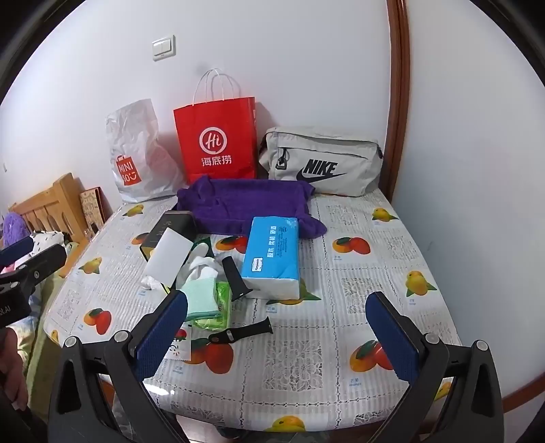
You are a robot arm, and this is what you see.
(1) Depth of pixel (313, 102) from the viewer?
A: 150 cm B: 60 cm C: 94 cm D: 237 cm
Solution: B: 60 cm
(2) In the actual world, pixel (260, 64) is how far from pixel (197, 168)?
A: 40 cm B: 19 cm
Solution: A: 40 cm
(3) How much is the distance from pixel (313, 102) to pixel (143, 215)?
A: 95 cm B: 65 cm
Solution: B: 65 cm
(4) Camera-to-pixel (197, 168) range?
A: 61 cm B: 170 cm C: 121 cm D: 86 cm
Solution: A: 61 cm
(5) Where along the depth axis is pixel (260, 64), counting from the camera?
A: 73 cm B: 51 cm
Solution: B: 51 cm
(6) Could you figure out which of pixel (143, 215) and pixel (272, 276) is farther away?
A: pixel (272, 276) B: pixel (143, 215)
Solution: B: pixel (143, 215)
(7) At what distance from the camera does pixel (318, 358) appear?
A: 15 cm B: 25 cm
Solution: B: 25 cm
